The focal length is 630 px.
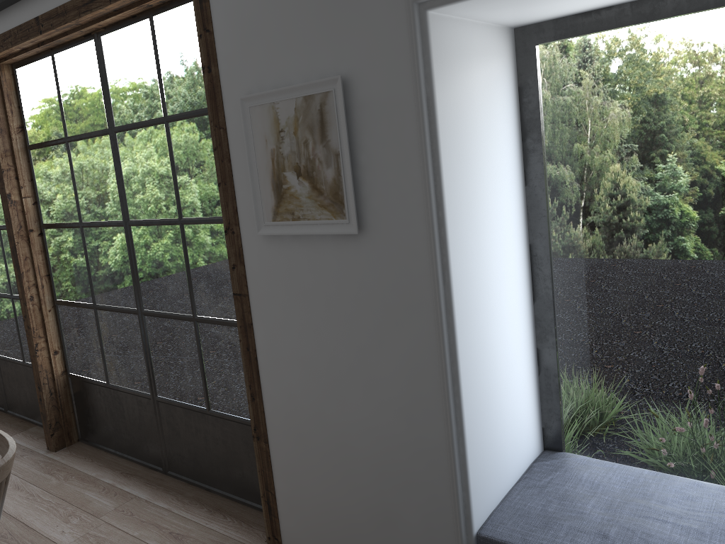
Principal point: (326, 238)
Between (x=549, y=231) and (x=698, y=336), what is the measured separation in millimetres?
549

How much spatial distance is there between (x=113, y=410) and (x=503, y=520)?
2202 millimetres

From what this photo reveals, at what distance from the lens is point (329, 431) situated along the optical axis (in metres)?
2.15

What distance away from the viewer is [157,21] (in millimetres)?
2553

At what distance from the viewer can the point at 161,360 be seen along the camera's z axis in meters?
2.97

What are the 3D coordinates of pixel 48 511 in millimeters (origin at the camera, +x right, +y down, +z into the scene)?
(-1288, 1267, 2909)

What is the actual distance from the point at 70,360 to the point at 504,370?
254 centimetres

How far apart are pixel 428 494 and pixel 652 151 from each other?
1.25 metres

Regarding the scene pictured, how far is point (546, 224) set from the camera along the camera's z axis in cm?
214

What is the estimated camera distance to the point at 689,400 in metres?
1.97

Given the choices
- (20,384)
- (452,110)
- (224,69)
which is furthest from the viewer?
(20,384)

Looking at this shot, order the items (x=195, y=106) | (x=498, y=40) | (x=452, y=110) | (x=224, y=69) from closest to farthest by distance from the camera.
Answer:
(x=452, y=110) → (x=498, y=40) → (x=224, y=69) → (x=195, y=106)

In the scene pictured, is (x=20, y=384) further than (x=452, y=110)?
Yes

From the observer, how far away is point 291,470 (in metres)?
2.31

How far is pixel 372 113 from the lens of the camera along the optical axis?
181 cm

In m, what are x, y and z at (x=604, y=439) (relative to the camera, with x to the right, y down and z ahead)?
(0.96, 0.69, 2.16)

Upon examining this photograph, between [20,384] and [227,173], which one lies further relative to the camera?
[20,384]

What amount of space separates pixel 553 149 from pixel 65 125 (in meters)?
2.33

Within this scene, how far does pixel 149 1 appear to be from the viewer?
245cm

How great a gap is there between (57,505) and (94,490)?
172mm

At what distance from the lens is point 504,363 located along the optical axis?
2032mm

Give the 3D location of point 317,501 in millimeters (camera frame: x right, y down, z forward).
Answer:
(-29, 946, 2247)

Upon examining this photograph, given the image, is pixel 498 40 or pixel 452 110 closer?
pixel 452 110
